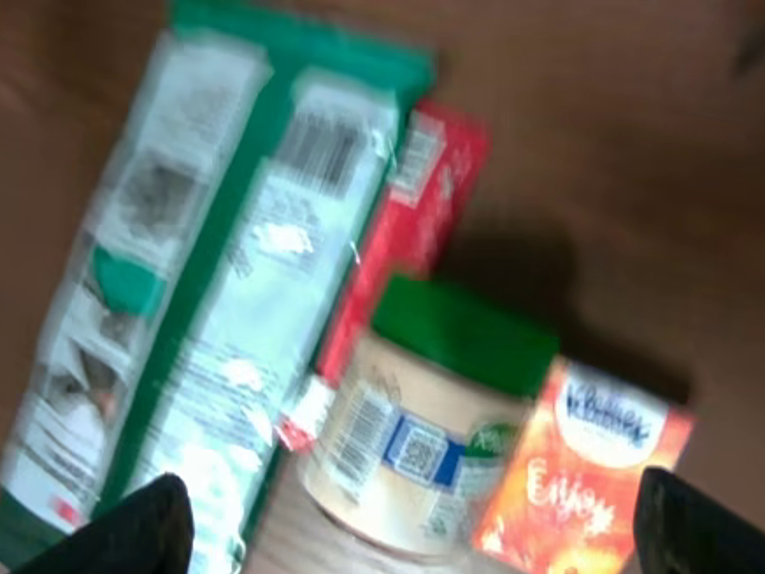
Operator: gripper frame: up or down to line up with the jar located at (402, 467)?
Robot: You'd move down.
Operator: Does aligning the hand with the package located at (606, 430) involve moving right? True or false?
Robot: True
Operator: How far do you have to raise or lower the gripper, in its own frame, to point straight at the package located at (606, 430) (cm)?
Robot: The gripper should go 4.5 cm down.
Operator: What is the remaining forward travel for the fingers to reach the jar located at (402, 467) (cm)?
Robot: Approx. 6.8 cm.
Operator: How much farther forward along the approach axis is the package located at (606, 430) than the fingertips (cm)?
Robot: Roughly 8.7 cm ahead of the tips.
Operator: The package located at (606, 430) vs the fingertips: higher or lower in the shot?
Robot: The package located at (606, 430) is higher in the shot.
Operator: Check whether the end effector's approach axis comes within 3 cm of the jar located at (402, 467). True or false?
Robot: False
